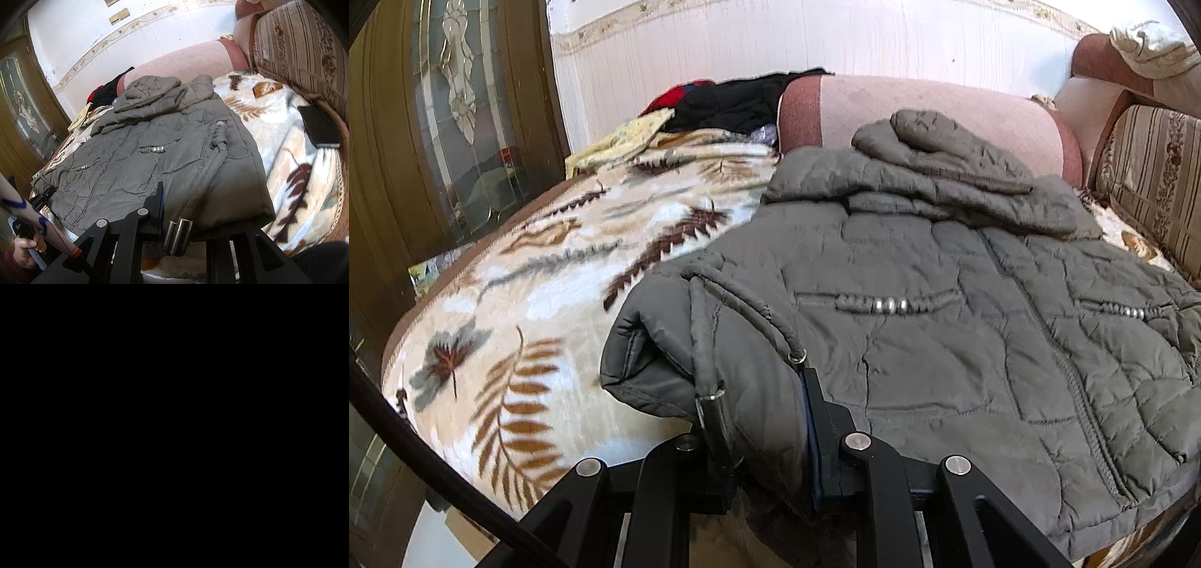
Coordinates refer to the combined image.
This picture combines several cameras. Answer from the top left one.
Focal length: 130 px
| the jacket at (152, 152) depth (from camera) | 9.5 inches. |
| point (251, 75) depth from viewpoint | 17.5 inches. |
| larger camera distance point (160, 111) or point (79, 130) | Point (79, 130). |
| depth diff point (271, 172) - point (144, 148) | -5.3 inches. |
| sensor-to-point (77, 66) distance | 32.9 inches. |
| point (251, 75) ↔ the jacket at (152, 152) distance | 21.4 inches. |
